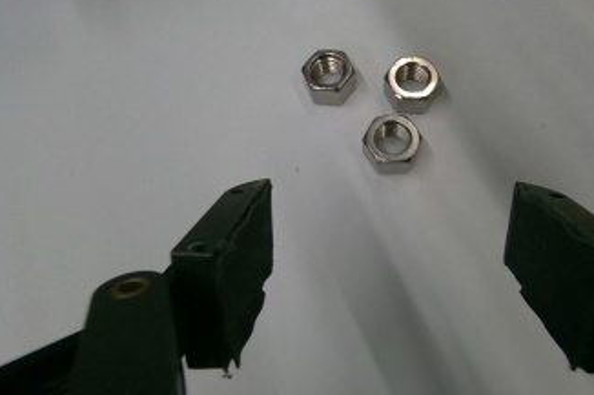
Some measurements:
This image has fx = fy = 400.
The hex nut seen at (392, 135) — how wide is it in reality?
a) 0.012 meters b) 0.043 meters c) 0.022 meters d) 0.084 meters
Answer:
c) 0.022 meters
Give me the depth of the hex nut seen at (392, 135).
a) 0.120 meters b) 0.169 meters
Answer:
b) 0.169 meters
